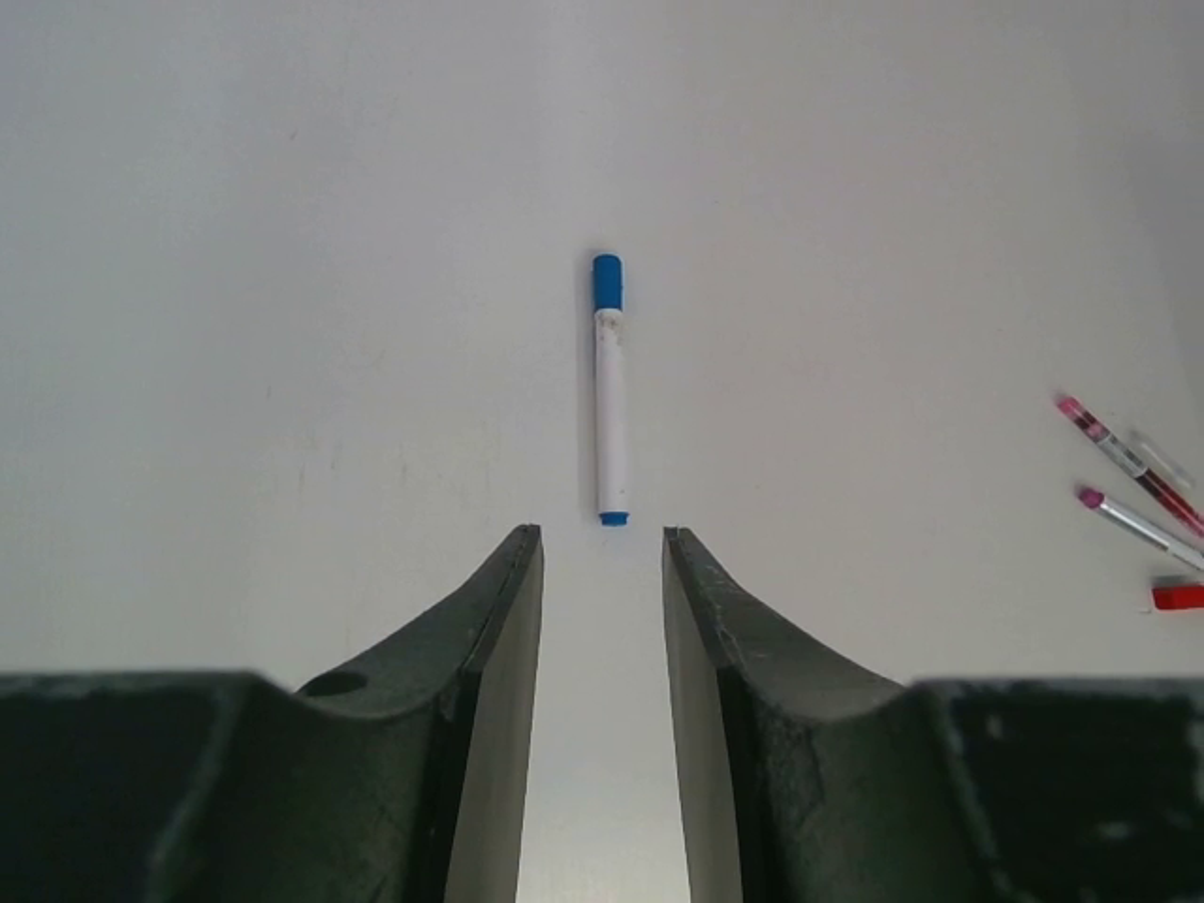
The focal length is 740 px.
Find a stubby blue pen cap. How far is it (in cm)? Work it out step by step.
Position in the image: (608, 268)
Endpoints: (607, 254), (607, 307)
Size in pixels = 307 - 254 = 53 px
Real size ≈ 2.9 cm
Depth = focal length · real size / size in pixels = 740 · 2.9 / 53 = 40.5 cm
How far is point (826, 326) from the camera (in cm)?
41.5
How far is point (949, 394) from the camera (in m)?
0.417
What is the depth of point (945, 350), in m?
0.423
